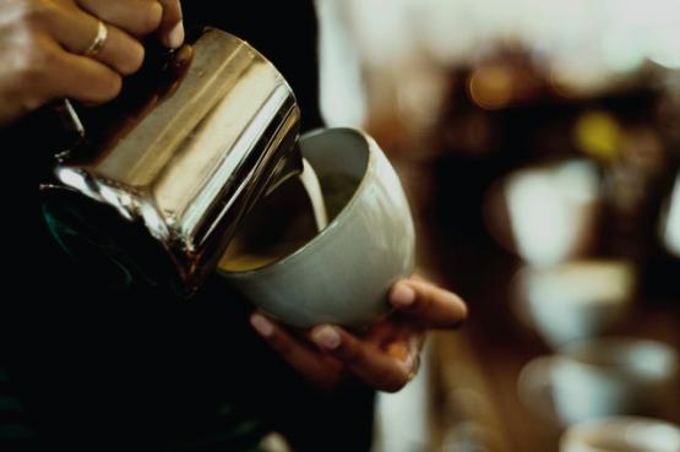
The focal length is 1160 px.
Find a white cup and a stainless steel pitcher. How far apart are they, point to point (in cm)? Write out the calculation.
White cup: at (343, 244), depth: about 55.1 cm
Stainless steel pitcher: at (178, 168), depth: about 50.1 cm
Gap across the image: about 7.9 cm
Depth gap = 55.1 - 50.1 = 5.0 cm
Straight-line distance = sqrt(gap across the image^2 + depth gap^2) = sqrt(7.9^2 + 5.0^2) = 9.3 cm
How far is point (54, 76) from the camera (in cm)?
48.5
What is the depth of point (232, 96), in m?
0.526
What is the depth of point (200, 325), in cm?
68.9
